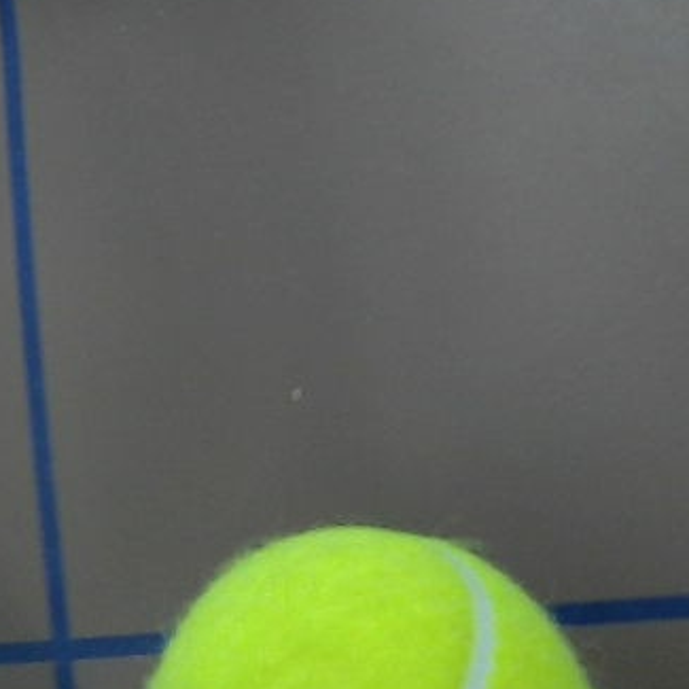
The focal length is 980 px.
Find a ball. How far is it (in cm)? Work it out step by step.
Position in the image: (355, 654)
Edge pixels: (164, 654), (573, 654)
Apparent size = 573 - 164 = 409 px
True size ≈ 6.1 cm
Depth = focal length × true size / apparent size = 980 × 6.1 / 409 = 14.6 cm
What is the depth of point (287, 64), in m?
0.497
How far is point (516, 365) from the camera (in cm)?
45.0
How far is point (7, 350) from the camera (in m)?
0.507
